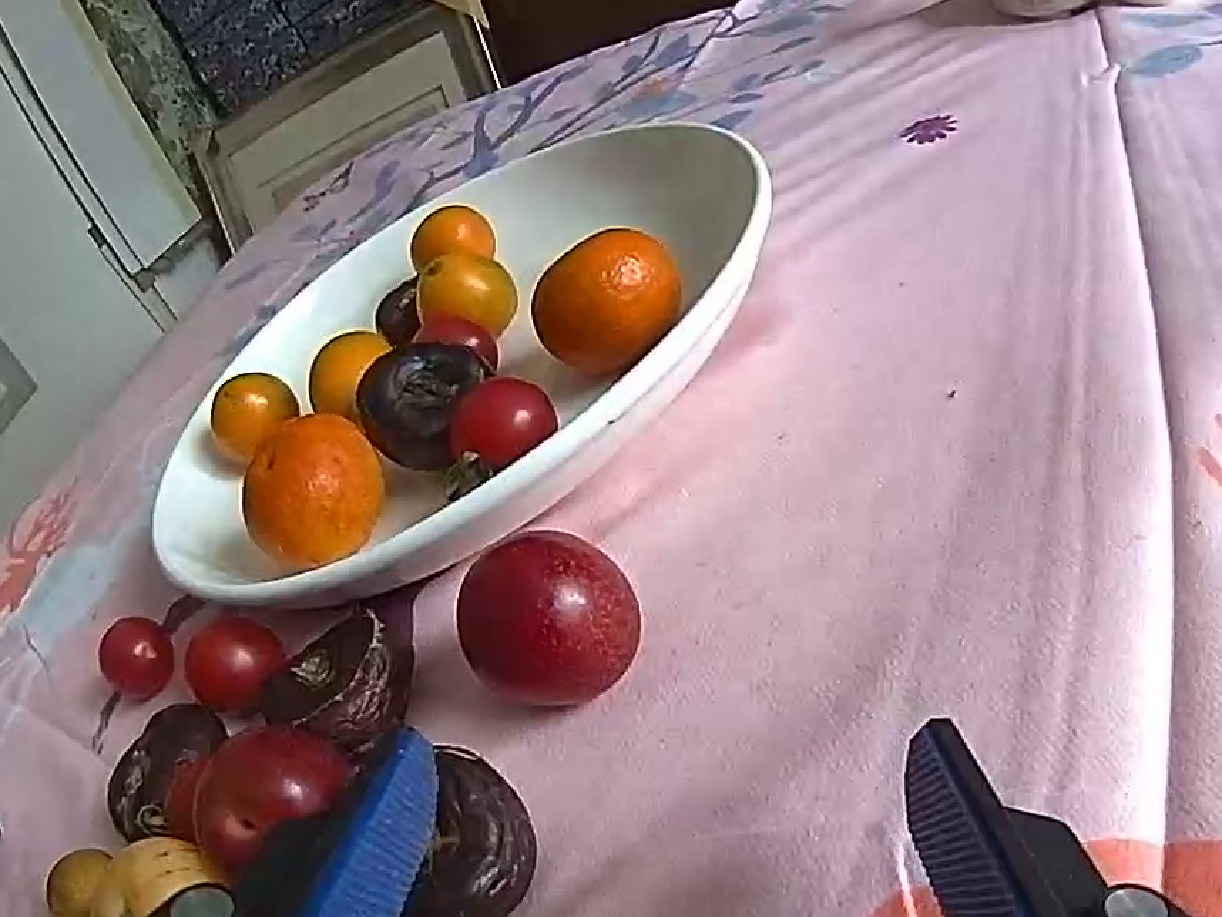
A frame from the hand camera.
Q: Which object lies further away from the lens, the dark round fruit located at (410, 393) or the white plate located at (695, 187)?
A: The white plate.
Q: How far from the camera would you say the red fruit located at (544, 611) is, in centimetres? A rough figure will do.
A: Roughly 18cm from the viewpoint.
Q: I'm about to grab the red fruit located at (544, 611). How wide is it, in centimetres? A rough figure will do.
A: 4cm wide.
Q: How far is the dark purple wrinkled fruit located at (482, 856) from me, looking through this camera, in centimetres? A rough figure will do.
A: I'd estimate 15cm.
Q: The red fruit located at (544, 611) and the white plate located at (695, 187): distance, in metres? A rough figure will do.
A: About 0.20m, straight-line.
